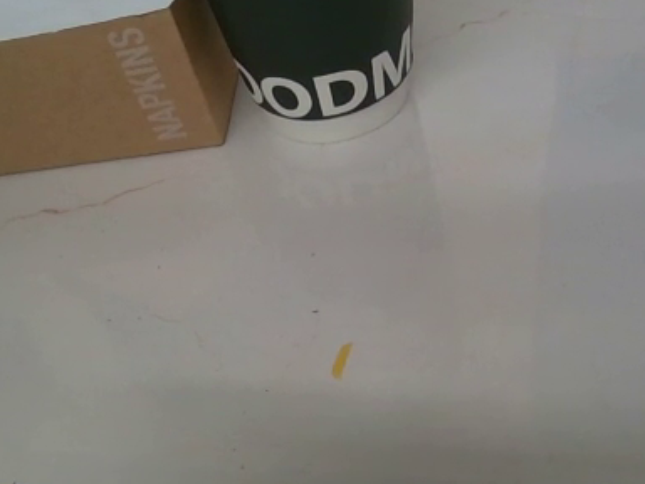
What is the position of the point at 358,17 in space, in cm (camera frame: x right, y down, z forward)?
(1.2, -7.2, 21.7)

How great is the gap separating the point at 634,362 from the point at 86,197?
20.2 cm

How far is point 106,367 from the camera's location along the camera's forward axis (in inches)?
7.93

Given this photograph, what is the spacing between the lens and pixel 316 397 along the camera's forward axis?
18.0 cm

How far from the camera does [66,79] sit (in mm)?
249

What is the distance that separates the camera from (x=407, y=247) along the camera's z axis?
21.1cm

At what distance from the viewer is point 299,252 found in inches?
8.60

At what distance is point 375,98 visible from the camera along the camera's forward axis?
0.24m

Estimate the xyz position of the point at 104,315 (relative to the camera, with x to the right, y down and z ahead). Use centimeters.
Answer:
(-7.1, 2.4, 21.6)

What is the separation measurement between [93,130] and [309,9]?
0.10 meters

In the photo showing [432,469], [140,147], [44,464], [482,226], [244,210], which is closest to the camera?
[432,469]

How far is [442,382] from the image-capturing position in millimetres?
176

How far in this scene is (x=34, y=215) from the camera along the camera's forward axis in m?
0.26

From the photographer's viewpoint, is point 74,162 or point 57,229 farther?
point 74,162

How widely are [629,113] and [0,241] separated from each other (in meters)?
0.23

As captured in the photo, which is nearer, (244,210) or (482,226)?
(482,226)

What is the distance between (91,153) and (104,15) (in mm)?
53

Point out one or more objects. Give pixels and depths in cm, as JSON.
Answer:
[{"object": "napkin box", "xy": [12, 57], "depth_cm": 24.3}]
